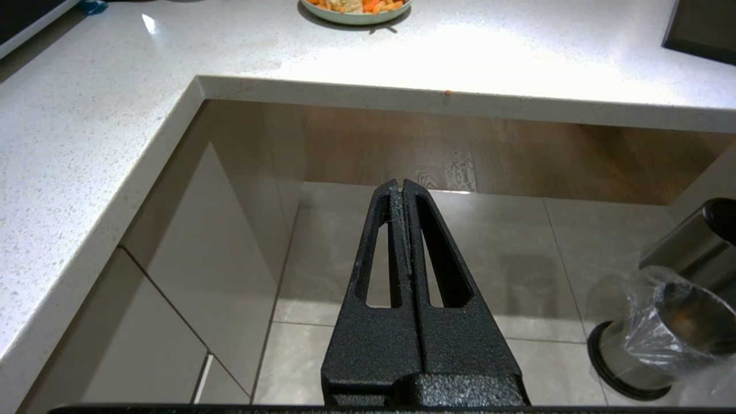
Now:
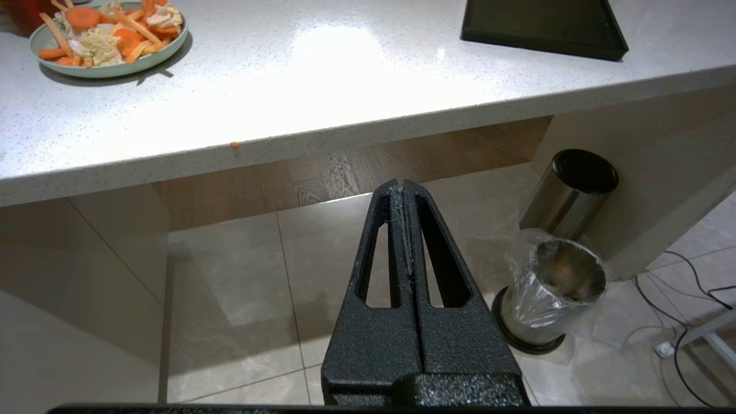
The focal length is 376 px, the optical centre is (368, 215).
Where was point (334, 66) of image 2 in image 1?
[534, 49]
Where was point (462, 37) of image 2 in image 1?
[664, 44]
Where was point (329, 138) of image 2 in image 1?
[525, 106]
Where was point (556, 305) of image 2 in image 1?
[676, 347]
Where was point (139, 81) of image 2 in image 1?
[371, 32]
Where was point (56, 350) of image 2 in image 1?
[236, 233]
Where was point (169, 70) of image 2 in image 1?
[393, 27]
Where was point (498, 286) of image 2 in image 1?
[600, 317]
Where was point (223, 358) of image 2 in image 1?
[325, 298]
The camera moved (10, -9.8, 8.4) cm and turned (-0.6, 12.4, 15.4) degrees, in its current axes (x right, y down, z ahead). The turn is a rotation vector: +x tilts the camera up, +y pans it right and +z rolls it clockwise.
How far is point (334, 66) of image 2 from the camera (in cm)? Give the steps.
Match in image 1: (534, 49)
Lens distortion: small
Corrected for the turn = (534, 49) rotated by (0.6, -12.4, -15.4) degrees = (399, 28)
Parallax in x = 399 - 334 = 65 px
Pixels from centre = 399 - 368 = 31 px
Depth = (focal length * move right - pixels from centre * move ahead) / parallax = (376 * 10 - 31 * 8.4) / 65 = (3760 - 260.4) / 65 = 3499.6 / 65 = 53.8 cm
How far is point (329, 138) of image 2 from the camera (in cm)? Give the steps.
Match in image 1: (525, 106)
Lens distortion: small
Corrected for the turn = (525, 106) rotated by (0.6, -12.4, -15.4) degrees = (405, 82)
Parallax in x = 405 - 329 = 76 px
Pixels from centre = 405 - 368 = 37 px
Depth = (focal length * move right - pixels from centre * move ahead) / parallax = (376 * 10 - 37 * 8.4) / 76 = (3760 - 310.8) / 76 = 3449.2 / 76 = 45.4 cm
